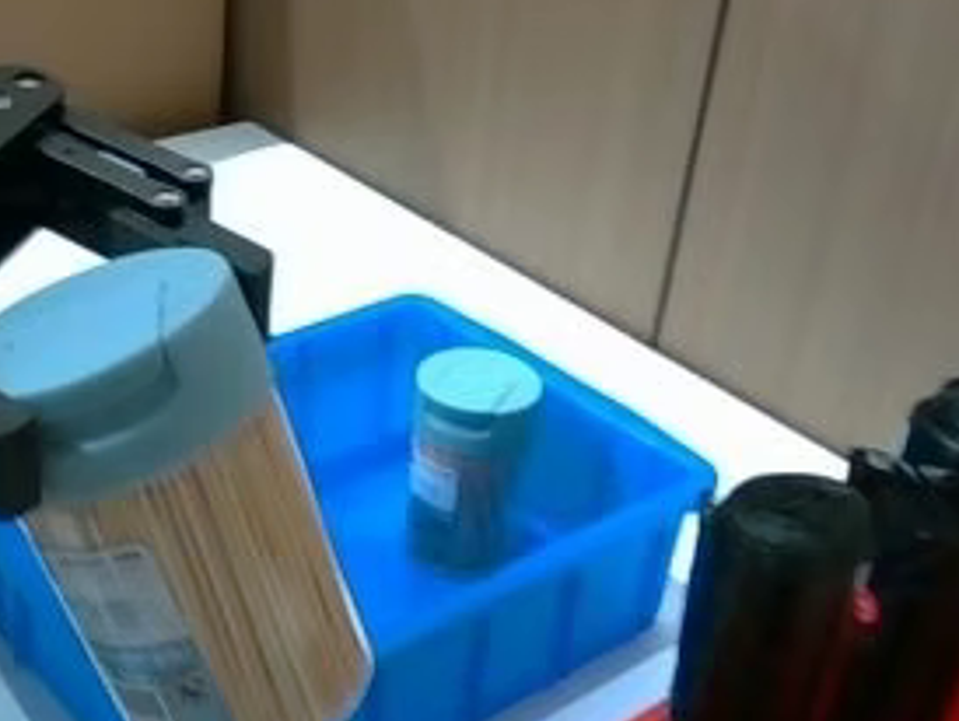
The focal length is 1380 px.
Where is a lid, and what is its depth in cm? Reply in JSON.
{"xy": [138, 355], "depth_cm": 20.3}
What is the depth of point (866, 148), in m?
0.608
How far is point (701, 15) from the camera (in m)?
0.657
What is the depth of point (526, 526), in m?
0.569
